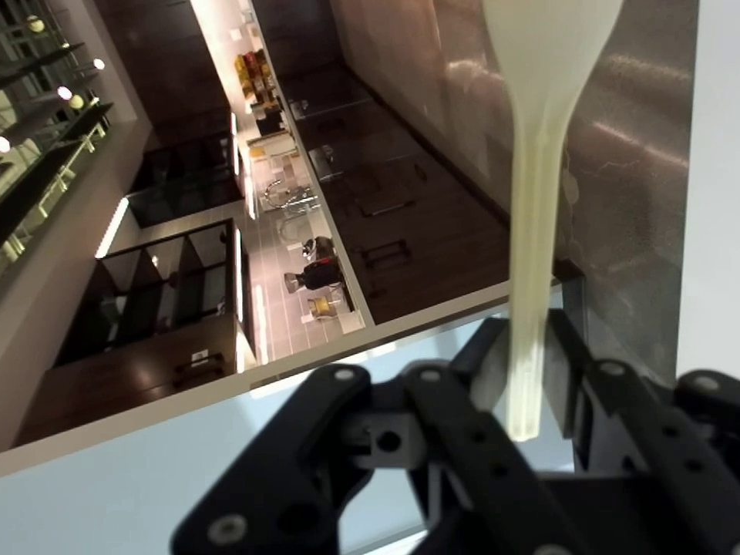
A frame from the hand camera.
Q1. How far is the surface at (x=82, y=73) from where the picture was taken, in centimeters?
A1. 645.7 centimeters.

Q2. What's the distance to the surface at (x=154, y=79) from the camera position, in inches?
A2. 269.9 inches.

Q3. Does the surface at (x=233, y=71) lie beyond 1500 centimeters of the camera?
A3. No.

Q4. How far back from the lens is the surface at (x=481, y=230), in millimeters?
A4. 2732 millimeters.

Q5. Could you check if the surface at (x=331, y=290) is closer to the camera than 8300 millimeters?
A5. Yes.

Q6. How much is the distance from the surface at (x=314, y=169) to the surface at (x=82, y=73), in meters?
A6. 3.899 meters.

